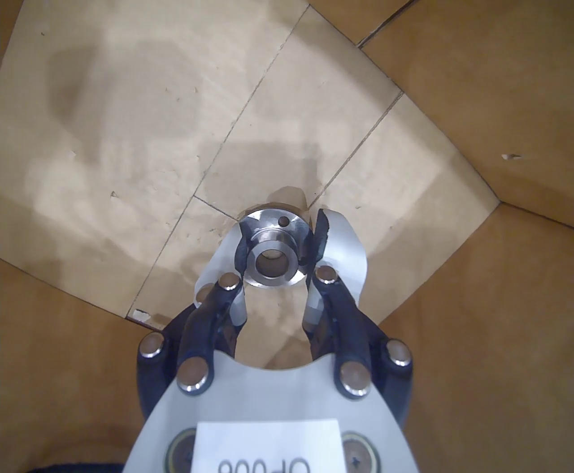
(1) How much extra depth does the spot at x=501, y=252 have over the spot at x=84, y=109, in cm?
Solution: Around 2.7 centimetres, I think.
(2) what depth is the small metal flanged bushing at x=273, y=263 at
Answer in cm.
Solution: It's about 12.2 centimetres away.
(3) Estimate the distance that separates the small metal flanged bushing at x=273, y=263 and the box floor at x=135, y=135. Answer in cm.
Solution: 9.7 centimetres or so.
